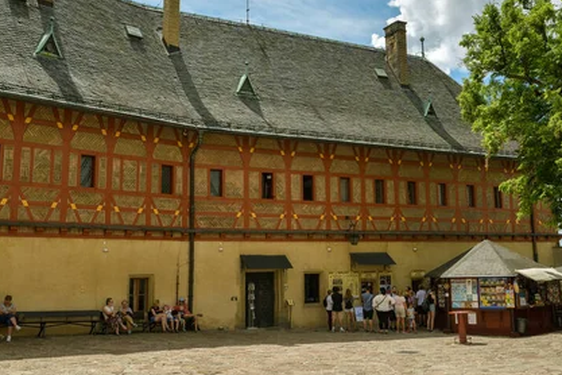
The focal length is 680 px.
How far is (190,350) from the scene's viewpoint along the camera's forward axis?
1555cm

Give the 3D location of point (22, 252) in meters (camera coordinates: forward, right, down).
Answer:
(17.61, -6.48, 1.63)

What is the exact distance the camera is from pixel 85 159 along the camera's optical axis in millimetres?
19016

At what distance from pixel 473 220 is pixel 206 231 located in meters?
11.1

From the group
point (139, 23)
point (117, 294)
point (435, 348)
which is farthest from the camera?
point (139, 23)

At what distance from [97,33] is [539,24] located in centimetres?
1372

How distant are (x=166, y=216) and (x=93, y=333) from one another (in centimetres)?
386

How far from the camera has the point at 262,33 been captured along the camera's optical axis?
27.2 metres

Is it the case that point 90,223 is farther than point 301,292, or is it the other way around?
point 301,292

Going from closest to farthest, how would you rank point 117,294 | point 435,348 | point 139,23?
1. point 435,348
2. point 117,294
3. point 139,23

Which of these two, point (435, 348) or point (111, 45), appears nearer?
point (435, 348)

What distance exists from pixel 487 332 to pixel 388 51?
1441 cm

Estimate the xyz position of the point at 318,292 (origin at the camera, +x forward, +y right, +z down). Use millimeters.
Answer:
(23028, 1275, 3502)

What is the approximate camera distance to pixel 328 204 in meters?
23.2

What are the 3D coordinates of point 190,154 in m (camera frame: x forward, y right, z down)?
(21.00, -2.75, -1.01)

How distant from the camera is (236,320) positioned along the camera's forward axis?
70.4ft

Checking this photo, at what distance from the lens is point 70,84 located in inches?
741

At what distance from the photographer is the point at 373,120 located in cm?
2532

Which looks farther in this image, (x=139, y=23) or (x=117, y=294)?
(x=139, y=23)

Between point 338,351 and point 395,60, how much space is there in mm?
16782

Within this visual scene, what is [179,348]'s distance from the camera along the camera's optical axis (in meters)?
15.7

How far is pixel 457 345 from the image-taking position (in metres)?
16.8

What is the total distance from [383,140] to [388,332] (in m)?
6.96
